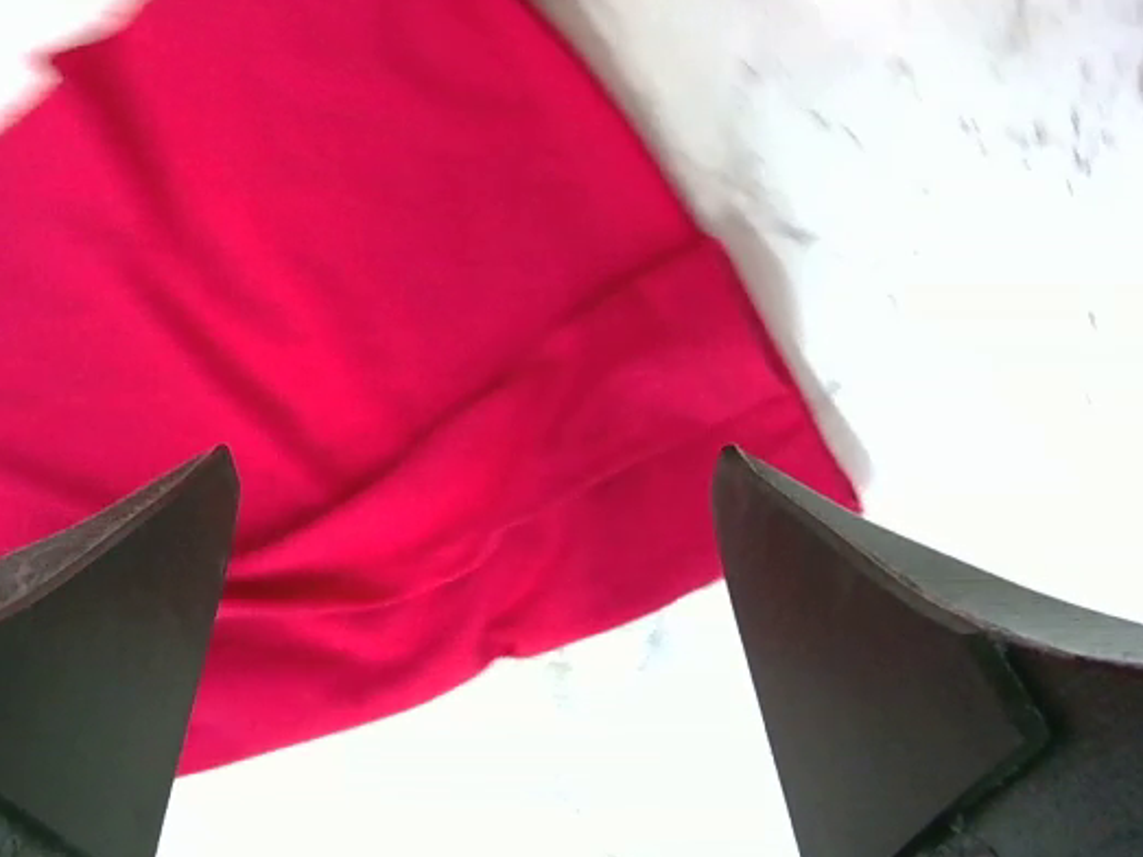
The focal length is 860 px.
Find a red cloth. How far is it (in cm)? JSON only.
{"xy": [326, 221], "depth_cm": 30.8}
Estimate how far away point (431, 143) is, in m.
0.287
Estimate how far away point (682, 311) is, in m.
0.260
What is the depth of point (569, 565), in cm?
29.4
